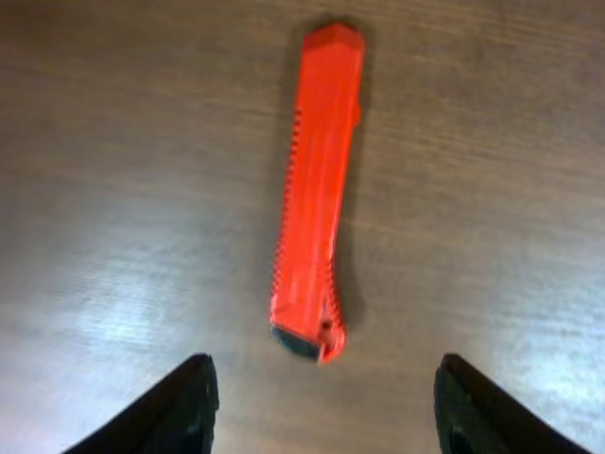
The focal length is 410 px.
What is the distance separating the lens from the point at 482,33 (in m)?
0.15

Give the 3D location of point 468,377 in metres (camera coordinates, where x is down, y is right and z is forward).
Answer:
(0.029, 0.032, 0.076)

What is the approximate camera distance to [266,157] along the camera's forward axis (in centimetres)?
18.0

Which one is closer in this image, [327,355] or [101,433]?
[101,433]

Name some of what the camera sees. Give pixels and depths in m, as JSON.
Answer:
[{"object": "orange-red cutter", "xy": [318, 189], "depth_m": 0.169}]

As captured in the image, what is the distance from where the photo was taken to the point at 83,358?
0.24 metres

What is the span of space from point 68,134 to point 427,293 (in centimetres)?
18.0

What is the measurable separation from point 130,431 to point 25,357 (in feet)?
0.75

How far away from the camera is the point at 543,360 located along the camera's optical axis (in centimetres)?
19.9

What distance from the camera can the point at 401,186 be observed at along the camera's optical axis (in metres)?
0.18

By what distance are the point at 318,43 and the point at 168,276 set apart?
132mm

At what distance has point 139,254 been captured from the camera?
0.21 metres

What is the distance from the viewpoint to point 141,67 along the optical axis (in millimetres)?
174

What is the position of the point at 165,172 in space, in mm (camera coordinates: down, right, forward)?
(-25, -61, 189)

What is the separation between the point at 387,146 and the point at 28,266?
0.19 meters

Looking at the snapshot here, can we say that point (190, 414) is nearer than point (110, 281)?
Yes

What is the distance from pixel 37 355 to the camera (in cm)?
24.1
